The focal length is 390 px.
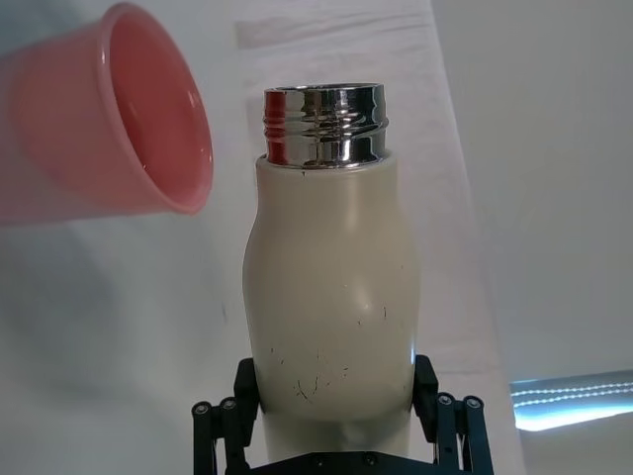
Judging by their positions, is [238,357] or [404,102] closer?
[238,357]

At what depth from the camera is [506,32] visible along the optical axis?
1.953ft

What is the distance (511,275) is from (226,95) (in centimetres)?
48.3

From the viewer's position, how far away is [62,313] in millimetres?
176

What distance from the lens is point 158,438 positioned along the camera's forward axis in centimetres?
23.1

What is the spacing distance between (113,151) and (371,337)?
96 mm

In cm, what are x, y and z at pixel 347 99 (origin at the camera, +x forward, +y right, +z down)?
(10.9, 0.8, -4.0)

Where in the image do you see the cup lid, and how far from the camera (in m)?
(114, 119), 0.099 m

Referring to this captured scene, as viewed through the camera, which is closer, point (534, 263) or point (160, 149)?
point (160, 149)

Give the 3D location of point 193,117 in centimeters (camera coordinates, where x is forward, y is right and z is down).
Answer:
(15.6, -5.1, -5.1)

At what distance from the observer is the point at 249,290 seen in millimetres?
139

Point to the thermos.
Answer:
(331, 298)

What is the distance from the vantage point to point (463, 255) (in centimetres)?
54.9

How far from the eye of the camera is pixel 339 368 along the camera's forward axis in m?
0.135

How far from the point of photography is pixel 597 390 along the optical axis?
651 millimetres

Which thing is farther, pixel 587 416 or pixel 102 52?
pixel 587 416

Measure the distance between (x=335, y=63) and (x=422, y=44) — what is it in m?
0.135

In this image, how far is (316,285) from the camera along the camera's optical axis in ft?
0.403

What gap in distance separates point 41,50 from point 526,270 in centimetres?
62.9
